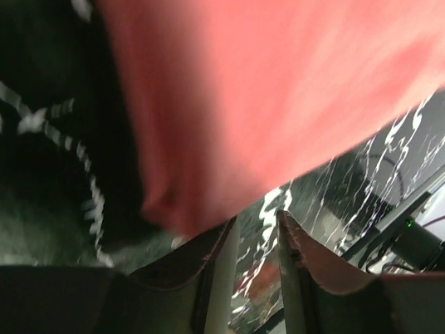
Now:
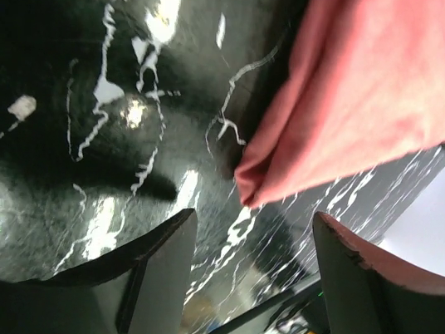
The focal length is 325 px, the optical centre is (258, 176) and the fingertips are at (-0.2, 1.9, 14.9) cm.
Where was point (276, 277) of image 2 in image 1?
[349, 228]
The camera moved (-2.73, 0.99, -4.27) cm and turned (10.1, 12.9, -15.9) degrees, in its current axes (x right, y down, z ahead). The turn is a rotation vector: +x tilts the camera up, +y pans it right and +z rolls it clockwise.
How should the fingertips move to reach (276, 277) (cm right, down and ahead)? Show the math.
Match in image 1: (349, 228)
Lens distortion: small
Corrected for the turn = (349, 228) rotated by (-10.1, -12.9, 15.9) degrees = (251, 300)
Parallax in x = 251 − 276 = -25 px
Pixels from centre = 251 − 258 = -7 px
Depth = (focal length × move right − pixels from centre × move ahead) / parallax = (325 × (-2.73) − (-7) × (-4.27)) / (-25) = (-887.25 − 29.89) / (-25) = -917.14 / (-25) = 36.7 cm
Right of the camera = (x − centre x) × depth / focal length = (276 − 258) × 36.7 / 325 = 2.0 cm
Down from the camera = (y − centre y) × depth / focal length = (277 − 176) × 36.7 / 325 = 11.4 cm
From the fingertips = (right, down, depth) − fingertips = (2.0, 11.4, 36.7) − (-0.2, 1.9, 14.9) = (2.2, 9.5, 21.8) cm
Between the fingers? no
